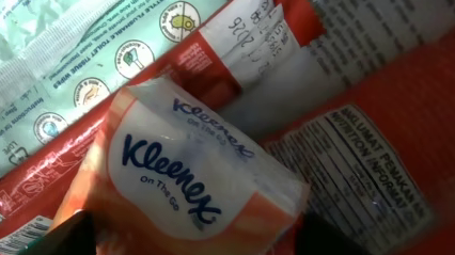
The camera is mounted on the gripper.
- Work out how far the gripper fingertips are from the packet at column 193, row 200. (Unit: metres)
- 0.018 metres
